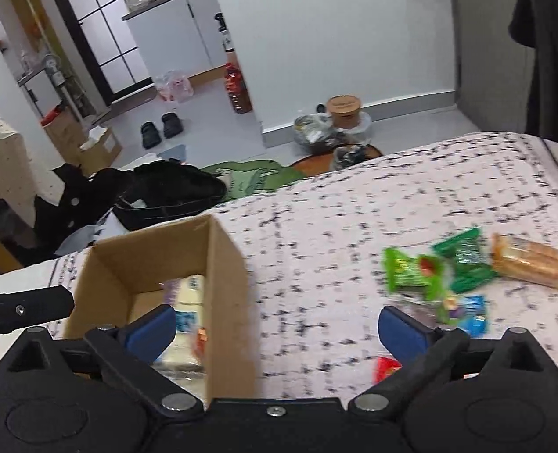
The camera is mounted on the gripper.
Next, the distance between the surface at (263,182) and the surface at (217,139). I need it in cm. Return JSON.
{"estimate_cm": 50.7}
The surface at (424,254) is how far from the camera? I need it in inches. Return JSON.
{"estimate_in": 12.2}
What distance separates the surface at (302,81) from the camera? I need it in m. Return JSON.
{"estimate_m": 1.256}
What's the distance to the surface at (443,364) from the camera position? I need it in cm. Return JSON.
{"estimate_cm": 6.9}
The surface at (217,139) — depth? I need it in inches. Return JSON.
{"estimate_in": 62.5}
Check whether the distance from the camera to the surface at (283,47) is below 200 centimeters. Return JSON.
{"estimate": true}
